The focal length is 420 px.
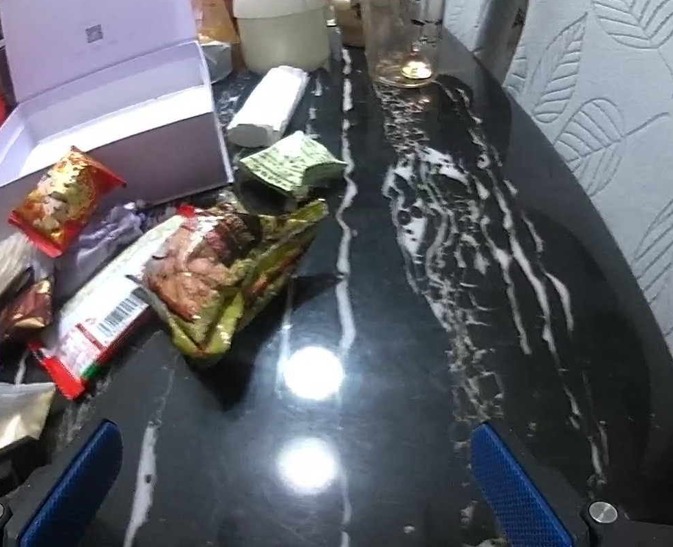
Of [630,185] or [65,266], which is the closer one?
[65,266]

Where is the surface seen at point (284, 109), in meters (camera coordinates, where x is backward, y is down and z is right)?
(-0.333, -0.137, -0.041)

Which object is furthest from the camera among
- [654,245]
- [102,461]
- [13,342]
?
[654,245]

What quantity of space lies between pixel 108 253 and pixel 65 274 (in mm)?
30

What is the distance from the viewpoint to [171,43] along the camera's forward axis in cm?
38.4

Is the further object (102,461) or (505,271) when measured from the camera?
(505,271)

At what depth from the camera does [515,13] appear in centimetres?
48.7

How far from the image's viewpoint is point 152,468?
15.4 cm

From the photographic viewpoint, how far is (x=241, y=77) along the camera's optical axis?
0.436m

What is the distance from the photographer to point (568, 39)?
336 millimetres

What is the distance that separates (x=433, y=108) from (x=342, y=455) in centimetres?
31.3

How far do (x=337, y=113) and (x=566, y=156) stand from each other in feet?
0.738

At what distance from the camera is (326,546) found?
133 mm

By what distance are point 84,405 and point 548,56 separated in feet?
1.633

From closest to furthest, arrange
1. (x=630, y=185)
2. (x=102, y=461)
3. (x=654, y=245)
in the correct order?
(x=102, y=461) < (x=654, y=245) < (x=630, y=185)

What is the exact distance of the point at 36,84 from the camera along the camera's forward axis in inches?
13.83

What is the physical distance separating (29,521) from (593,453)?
0.200 meters

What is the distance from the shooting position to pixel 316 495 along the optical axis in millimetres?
148

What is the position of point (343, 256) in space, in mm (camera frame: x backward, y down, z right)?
(-235, -9, 4)

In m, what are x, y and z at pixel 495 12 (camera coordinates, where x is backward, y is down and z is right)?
(-0.477, -0.362, 0.228)

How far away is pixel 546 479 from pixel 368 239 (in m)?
0.181

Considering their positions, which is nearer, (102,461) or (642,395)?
(102,461)

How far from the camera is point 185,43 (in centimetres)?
38.8
